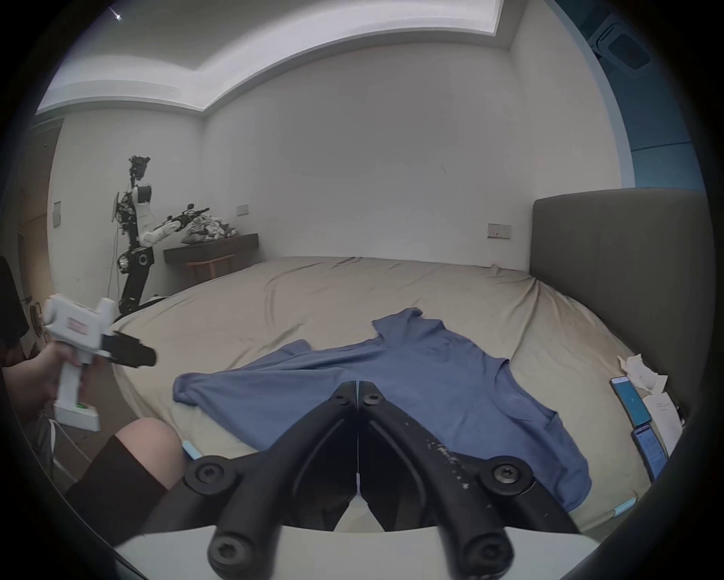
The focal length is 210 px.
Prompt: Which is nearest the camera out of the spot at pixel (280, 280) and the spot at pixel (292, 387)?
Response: the spot at pixel (292, 387)

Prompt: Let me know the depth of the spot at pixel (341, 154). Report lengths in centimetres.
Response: 137.8 centimetres

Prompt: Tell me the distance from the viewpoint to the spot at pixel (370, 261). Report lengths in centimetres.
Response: 146.0 centimetres

